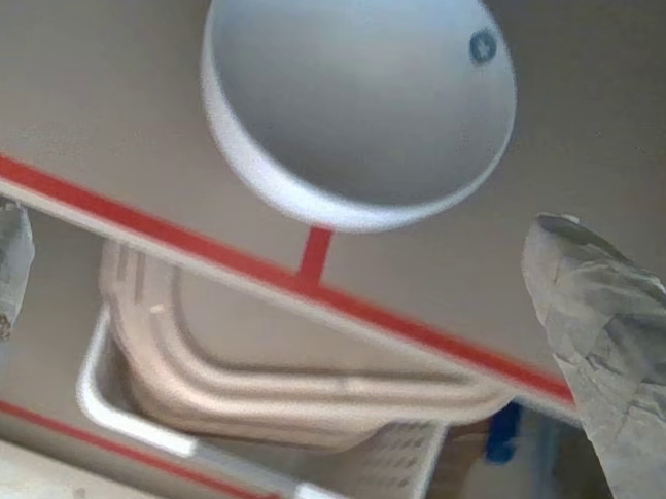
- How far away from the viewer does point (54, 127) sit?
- Roughly 9.9 in from the viewpoint.
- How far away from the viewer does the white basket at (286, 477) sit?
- Roughly 18.3 in from the viewpoint.
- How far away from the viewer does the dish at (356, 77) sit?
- Roughly 11.2 in from the viewpoint.
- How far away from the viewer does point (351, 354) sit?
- Roughly 14.5 in from the viewpoint.
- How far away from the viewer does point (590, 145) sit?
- Roughly 13.6 in from the viewpoint.
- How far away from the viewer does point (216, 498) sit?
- Roughly 23.9 in from the viewpoint.
